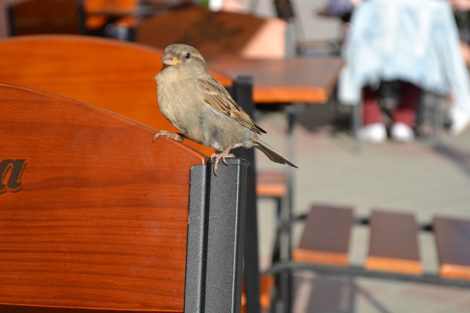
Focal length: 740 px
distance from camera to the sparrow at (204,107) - 23 in
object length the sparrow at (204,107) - 6 in
